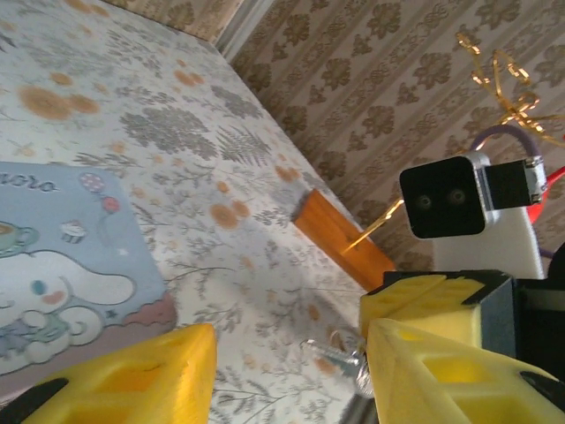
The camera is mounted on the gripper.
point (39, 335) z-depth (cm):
16
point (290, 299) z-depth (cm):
42
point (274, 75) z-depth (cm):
81
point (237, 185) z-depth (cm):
49
